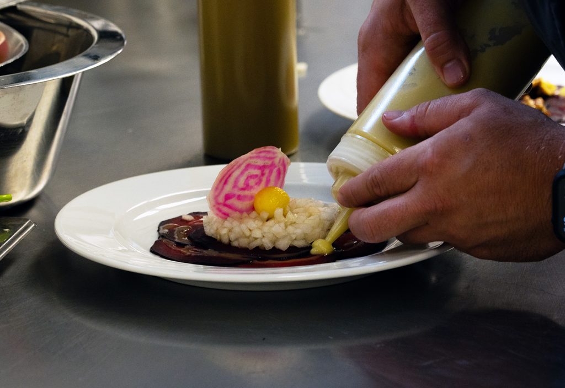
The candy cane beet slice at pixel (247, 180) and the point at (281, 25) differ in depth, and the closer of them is the candy cane beet slice at pixel (247, 180).
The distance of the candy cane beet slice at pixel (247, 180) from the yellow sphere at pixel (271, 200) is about 2.3 centimeters.
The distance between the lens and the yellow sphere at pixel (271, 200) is 76.9 centimeters.
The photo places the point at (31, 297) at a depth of 73.2 centimeters.
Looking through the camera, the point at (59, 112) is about 84.6 centimeters away.
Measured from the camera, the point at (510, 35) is 74.5 centimeters away.
